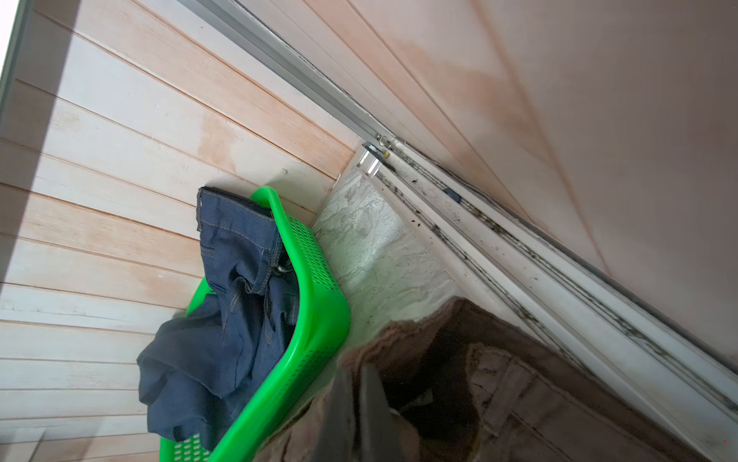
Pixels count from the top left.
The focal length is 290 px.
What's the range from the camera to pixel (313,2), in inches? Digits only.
5.4

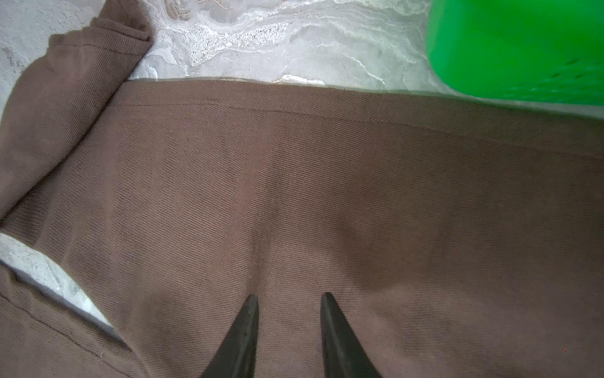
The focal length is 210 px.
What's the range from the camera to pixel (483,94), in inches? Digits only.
4.6

